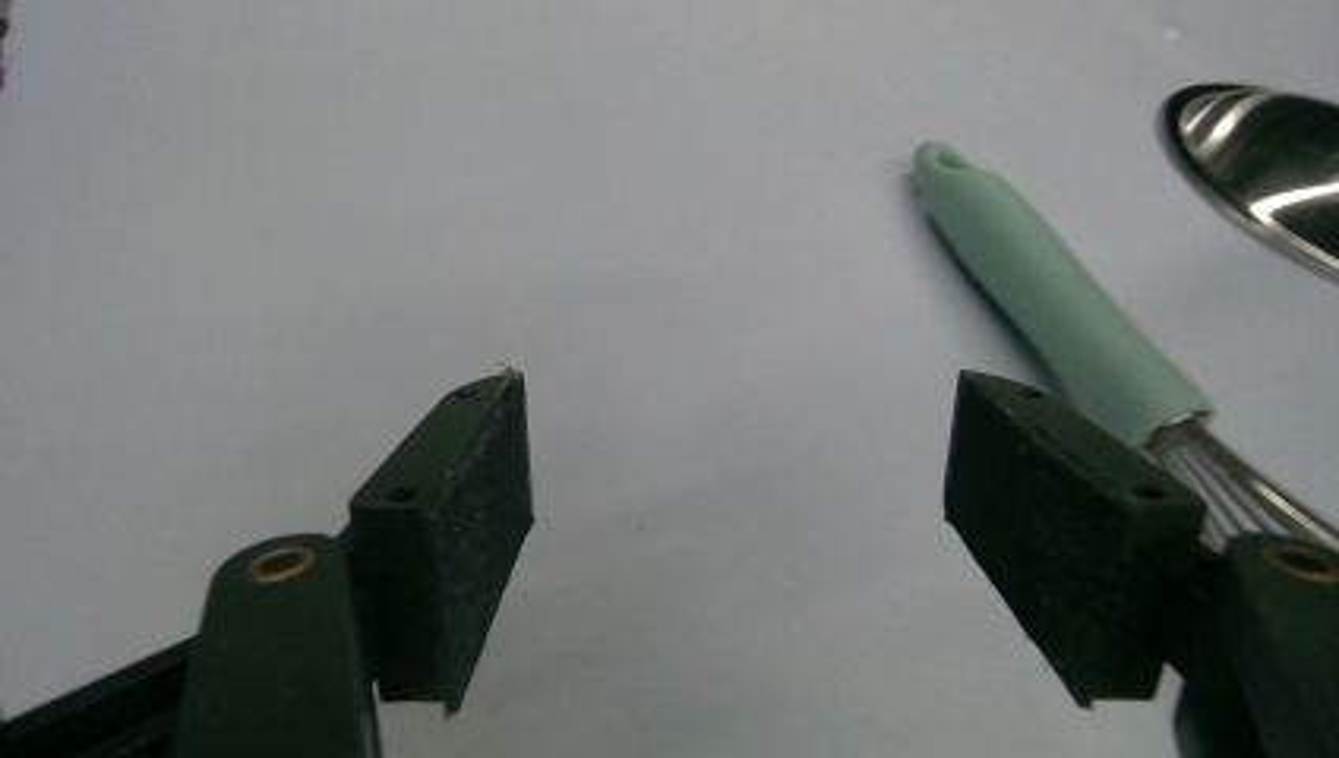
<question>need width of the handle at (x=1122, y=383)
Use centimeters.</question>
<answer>2.3 centimeters</answer>
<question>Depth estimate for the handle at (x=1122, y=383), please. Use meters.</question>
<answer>0.173 meters</answer>
